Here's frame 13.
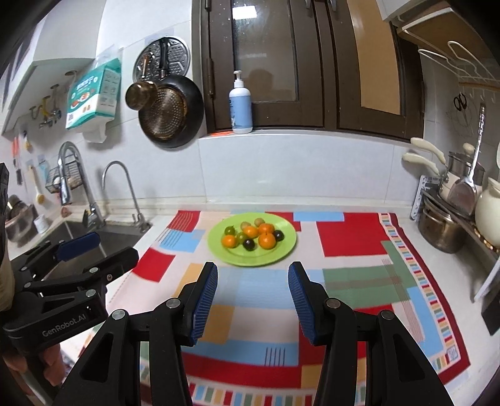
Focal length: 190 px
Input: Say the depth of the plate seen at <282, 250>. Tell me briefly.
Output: About 42.2 cm.
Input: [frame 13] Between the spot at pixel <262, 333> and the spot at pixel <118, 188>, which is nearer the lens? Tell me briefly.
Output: The spot at pixel <262, 333> is closest.
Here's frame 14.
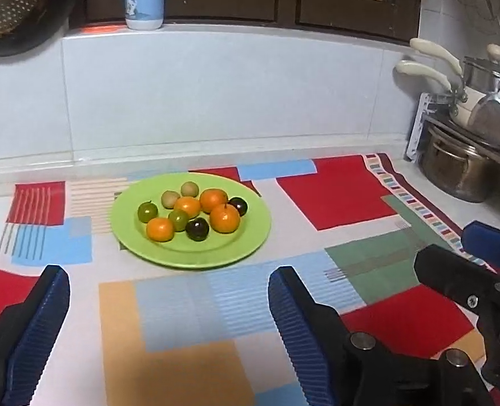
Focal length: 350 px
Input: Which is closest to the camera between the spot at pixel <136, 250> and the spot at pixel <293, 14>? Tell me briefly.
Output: The nearer one is the spot at pixel <136, 250>.
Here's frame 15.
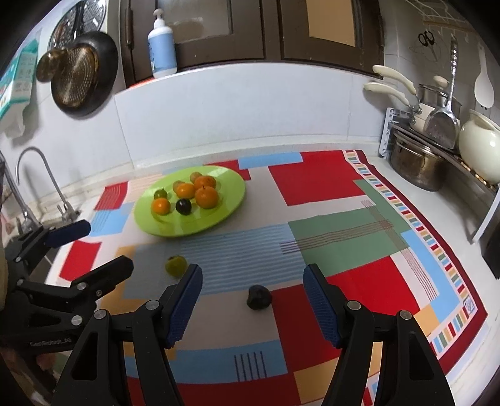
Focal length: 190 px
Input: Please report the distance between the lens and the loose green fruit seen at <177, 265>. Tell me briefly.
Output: Somewhere near 22.1 cm.
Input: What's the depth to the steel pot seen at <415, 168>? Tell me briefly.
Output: About 35.0 cm from the camera.
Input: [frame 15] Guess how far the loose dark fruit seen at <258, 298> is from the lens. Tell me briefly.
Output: It's roughly 18.6 cm from the lens.
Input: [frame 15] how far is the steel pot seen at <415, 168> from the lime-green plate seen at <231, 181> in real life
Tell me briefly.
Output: It comes to 46.1 cm.
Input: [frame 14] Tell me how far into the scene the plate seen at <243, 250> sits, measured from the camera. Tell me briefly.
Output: It's 42.8 cm away.
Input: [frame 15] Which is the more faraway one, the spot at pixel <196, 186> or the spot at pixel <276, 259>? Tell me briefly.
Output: The spot at pixel <196, 186> is deeper.
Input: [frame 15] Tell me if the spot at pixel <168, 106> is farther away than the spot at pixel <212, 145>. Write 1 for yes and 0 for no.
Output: 0
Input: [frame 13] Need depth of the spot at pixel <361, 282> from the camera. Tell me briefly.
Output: Its depth is about 33.2 cm.
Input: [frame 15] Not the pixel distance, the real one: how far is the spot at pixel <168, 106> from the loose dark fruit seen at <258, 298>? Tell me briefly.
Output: Close to 41.6 cm.
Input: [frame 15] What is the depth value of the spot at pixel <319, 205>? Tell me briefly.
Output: Depth: 32.9 cm.
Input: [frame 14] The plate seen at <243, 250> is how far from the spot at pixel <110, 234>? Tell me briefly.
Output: Around 17.8 cm.
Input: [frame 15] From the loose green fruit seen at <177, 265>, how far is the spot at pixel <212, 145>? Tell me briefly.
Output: That's roughly 31.4 cm.
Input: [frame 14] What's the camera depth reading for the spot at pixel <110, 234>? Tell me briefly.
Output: 43.9 cm from the camera.
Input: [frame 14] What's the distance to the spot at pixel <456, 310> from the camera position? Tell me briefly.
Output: 39.5 cm, roughly.
